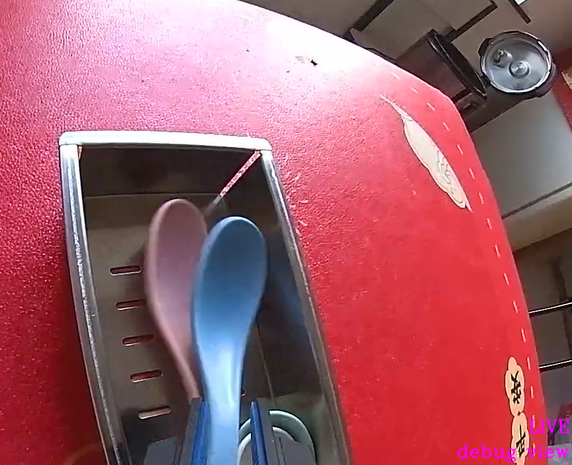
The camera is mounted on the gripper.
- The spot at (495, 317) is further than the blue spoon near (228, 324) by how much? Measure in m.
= 0.188
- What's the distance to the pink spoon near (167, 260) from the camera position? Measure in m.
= 0.156
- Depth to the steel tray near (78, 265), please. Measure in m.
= 0.115
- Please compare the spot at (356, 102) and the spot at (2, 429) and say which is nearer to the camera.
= spot at (2, 429)
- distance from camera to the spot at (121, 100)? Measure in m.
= 0.201
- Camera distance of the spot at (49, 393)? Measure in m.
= 0.124
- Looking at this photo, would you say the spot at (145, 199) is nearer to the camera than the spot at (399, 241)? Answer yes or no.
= Yes
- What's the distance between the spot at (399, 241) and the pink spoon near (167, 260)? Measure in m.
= 0.186
